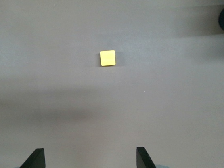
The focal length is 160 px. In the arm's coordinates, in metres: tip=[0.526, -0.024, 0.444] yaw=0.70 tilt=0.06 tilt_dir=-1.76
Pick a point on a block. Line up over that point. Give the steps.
Block: pixel (107, 58)
Where the gripper would land: (102, 91)
Offset right in the image ≈ 0.019 m
Offset up in the image ≈ 0.120 m
Image right, in the arm's axes = (cos(yaw), sin(yaw)) = (cos(0.70), sin(0.70)) = (0.765, 0.644)
Image up, in the arm's axes = (-sin(yaw), cos(yaw)) = (-0.644, 0.765)
Move = offset right * image right + offset up * image up = 0.019 * (0.765, 0.644) + 0.120 * (-0.644, 0.765) = (-0.063, 0.104) m
Target = tip + move = (0.526, -0.024) + (-0.063, 0.104) = (0.463, 0.080) m
Length of the move = sqrt((-0.063)^2 + 0.104^2) = 0.122 m
Lined up to begin with (within 0.02 m)? 0.122 >= 0.02, so no
